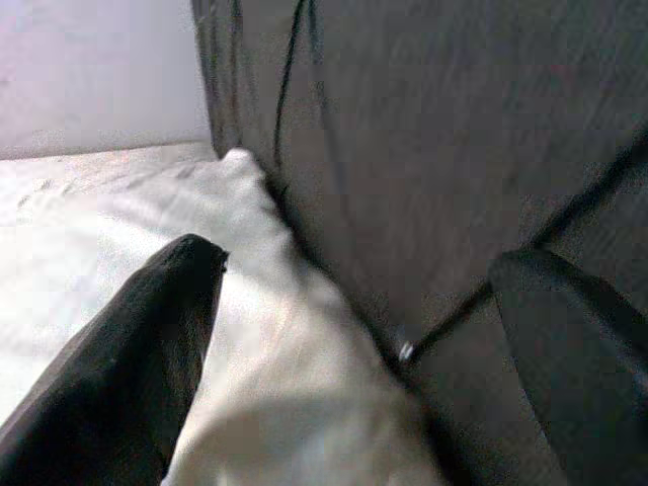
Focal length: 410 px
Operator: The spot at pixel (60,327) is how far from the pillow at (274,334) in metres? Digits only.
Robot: 0.134
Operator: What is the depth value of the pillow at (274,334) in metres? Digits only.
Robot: 0.157
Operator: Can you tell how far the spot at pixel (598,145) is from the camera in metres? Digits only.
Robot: 0.097
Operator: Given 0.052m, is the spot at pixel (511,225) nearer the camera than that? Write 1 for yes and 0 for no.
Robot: 0
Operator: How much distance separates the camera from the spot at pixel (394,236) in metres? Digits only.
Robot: 0.198
